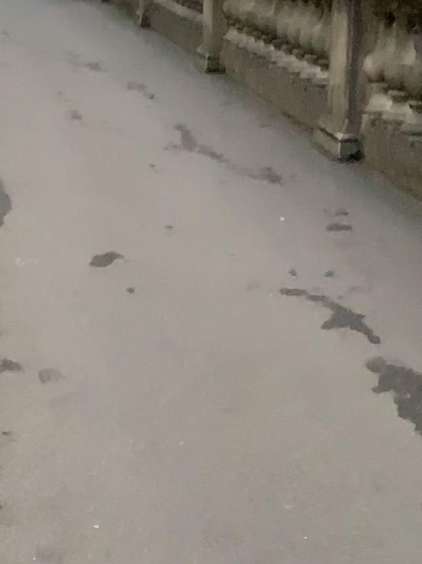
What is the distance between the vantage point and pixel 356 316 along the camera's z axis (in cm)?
398

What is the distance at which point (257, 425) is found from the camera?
3.24m

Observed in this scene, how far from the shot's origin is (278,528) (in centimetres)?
274

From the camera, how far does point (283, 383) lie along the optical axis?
349cm

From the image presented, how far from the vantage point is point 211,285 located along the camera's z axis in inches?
168

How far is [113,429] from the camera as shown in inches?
125

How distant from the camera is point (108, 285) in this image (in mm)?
4249
